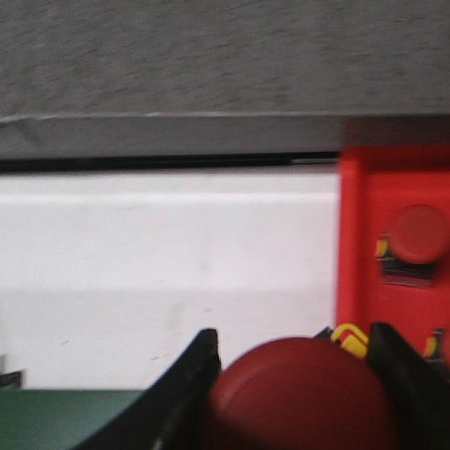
**Question:** Any idea how wide the red button @ [419, 240] is? Reply in plain English.
**Answer:** The breadth of the red button @ [419, 240] is about 34 mm.

**Question:** Along the viewing direction, how far away is the red button @ [419, 240]? Reply in plain English.
**Answer:** The camera is separated from the red button @ [419, 240] by 300 mm.

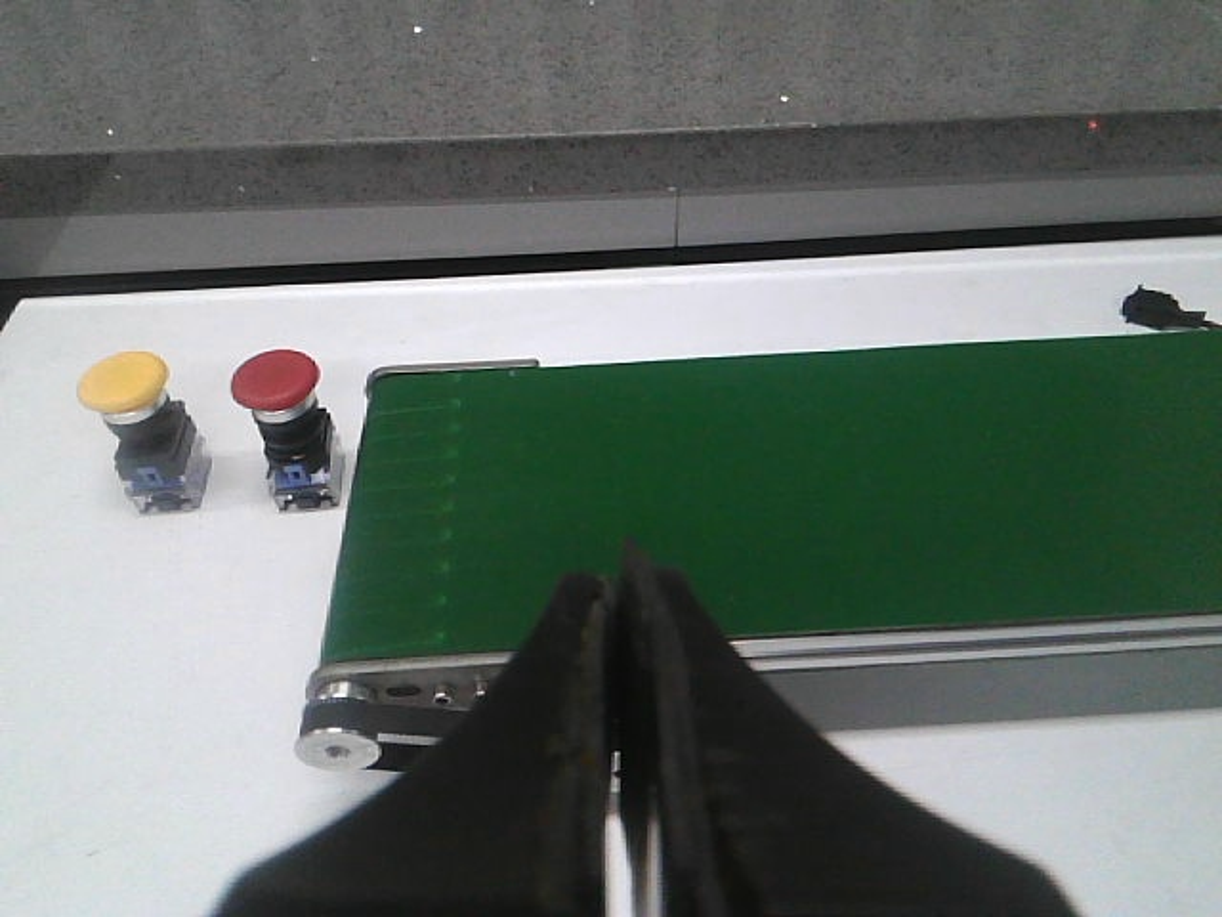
**Question:** Along the viewing direction, how far away is the red button @ [273, 381]? Reply in plain English.
**Answer:** The camera is separated from the red button @ [273, 381] by 422 mm.

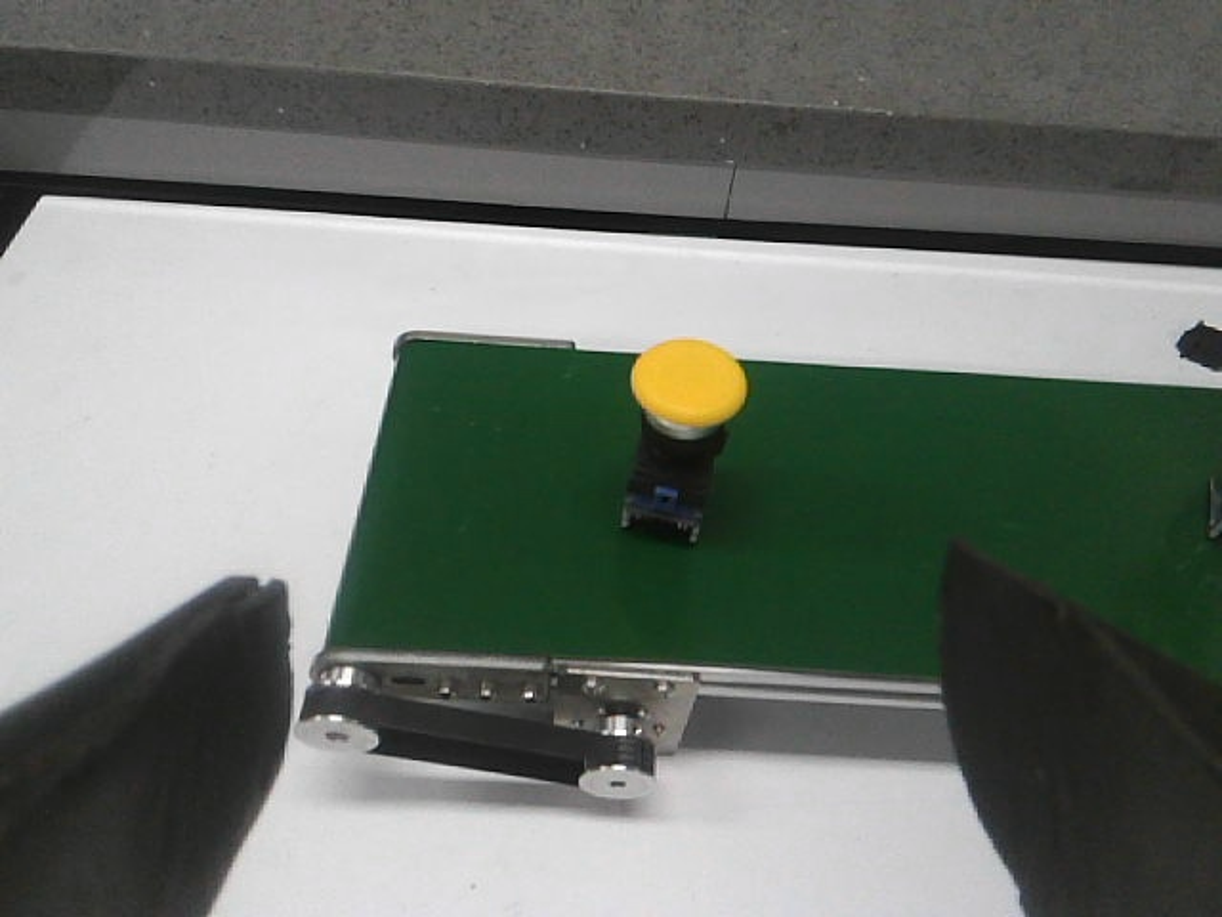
**Question:** Along the viewing direction, how far away is the yellow button? Reply in plain English.
**Answer:** The camera is separated from the yellow button by 307 mm.

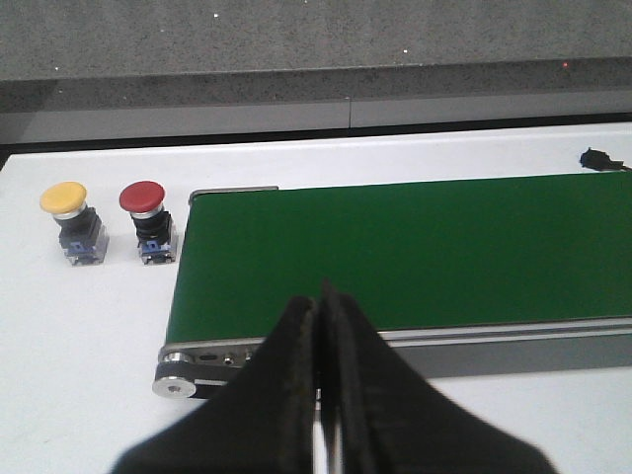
**Question:** Along the viewing direction, how far away is the yellow button @ [64, 197]? Reply in plain English.
**Answer:** The camera is separated from the yellow button @ [64, 197] by 422 mm.

